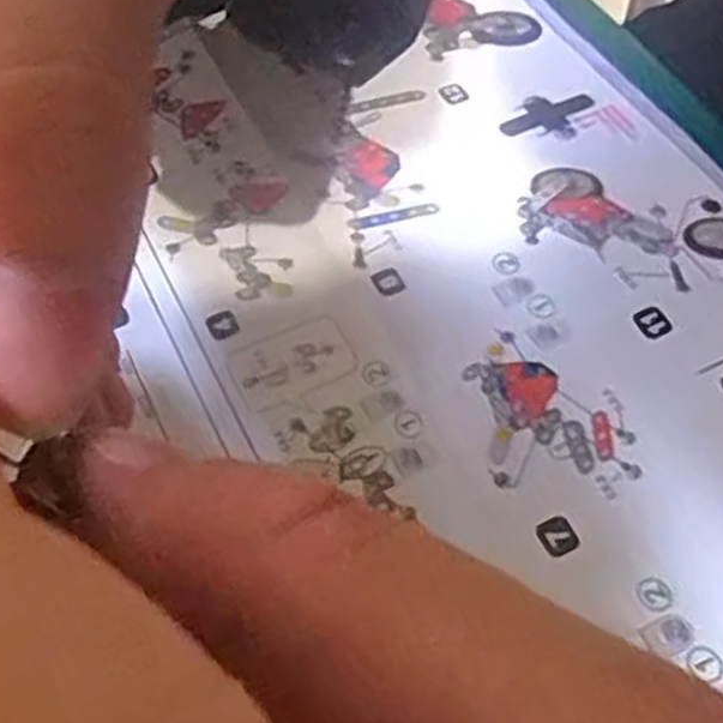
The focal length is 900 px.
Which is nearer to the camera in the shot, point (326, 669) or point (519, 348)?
point (326, 669)

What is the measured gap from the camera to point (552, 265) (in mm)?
196

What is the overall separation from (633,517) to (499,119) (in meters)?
0.093

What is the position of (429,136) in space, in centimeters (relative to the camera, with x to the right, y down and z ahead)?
(1.5, -5.2, 21.0)

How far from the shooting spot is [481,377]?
18.2 centimetres

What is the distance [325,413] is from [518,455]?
3.5cm

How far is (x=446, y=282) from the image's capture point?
193mm

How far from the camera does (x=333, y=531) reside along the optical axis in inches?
3.29

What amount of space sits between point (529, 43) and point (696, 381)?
0.093 m

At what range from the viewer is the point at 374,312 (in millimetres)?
188

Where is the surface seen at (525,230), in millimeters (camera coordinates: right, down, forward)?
(33, -28, 199)

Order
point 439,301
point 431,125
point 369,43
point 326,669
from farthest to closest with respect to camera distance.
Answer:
1. point 431,125
2. point 439,301
3. point 369,43
4. point 326,669

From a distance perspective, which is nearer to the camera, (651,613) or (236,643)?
(236,643)

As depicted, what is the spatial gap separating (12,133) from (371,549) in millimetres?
49

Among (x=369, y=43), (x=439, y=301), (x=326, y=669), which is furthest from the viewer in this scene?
(x=439, y=301)

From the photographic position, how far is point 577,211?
20.3cm

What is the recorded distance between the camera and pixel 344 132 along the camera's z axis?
0.683ft

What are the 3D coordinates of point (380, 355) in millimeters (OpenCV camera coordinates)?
(3, -2, 183)

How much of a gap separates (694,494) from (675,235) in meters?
0.055

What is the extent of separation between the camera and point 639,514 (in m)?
0.174

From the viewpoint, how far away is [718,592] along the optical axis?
6.67 inches

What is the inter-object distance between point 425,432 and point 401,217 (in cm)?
5.0
